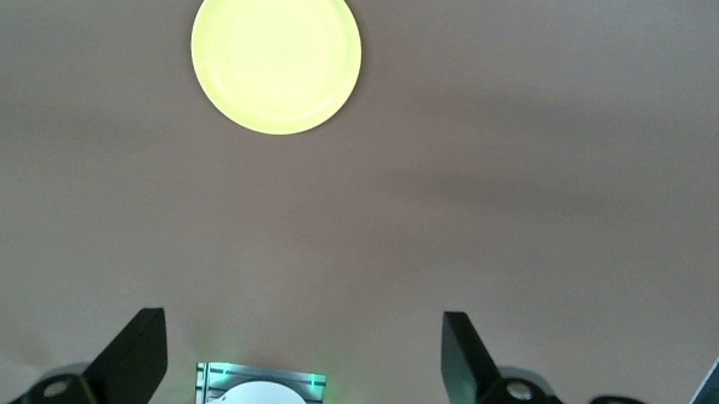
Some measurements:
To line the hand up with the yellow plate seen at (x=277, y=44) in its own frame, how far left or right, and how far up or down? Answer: left by 56 mm; up by 138 mm
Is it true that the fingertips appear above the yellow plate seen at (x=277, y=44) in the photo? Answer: no
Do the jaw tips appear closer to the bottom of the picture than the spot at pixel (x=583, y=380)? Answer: no
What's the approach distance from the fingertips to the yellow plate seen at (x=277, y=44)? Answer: around 380 mm
